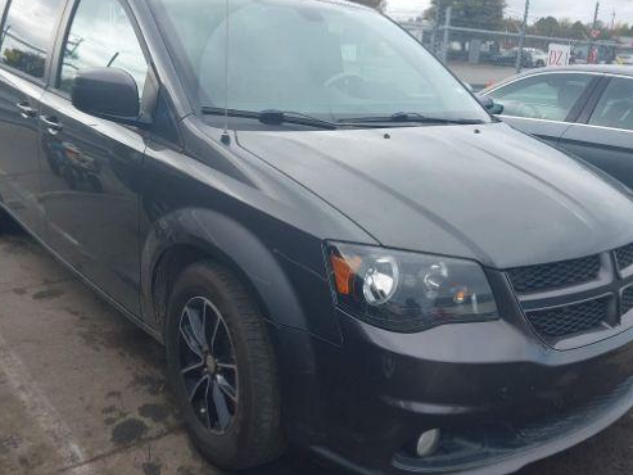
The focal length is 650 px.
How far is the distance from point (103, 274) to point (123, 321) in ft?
2.12

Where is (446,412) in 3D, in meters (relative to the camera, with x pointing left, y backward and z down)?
(-0.39, -1.95, 0.53)

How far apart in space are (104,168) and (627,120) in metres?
3.82

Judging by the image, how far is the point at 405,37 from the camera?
149 inches

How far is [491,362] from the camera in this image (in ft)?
6.39

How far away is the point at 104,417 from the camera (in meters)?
2.88

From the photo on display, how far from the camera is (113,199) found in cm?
296

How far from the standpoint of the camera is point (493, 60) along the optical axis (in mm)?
17234

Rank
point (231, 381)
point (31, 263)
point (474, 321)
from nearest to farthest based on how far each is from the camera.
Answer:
point (474, 321) < point (231, 381) < point (31, 263)

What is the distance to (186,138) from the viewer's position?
99.9 inches

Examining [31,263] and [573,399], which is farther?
[31,263]

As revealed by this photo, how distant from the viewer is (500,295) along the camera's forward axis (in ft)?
6.60

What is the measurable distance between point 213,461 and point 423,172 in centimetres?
135

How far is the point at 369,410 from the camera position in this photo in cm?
198

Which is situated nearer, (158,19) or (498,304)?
(498,304)

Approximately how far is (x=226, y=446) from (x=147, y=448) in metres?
0.46

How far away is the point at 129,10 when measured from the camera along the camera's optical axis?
115 inches

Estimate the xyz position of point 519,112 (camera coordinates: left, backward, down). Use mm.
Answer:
(-1740, -5488, -1074)

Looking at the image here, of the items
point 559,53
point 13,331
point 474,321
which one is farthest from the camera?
point 559,53

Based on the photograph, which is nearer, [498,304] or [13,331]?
[498,304]

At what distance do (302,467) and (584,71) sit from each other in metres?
4.09

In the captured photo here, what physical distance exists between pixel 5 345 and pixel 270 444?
188 centimetres

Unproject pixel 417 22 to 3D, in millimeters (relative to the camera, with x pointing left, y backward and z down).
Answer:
(-2335, -14754, -4949)
